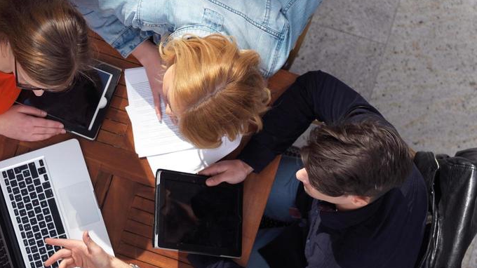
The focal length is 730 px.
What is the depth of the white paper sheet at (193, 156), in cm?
193.6
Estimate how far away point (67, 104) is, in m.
1.94
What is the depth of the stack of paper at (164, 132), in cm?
193.7
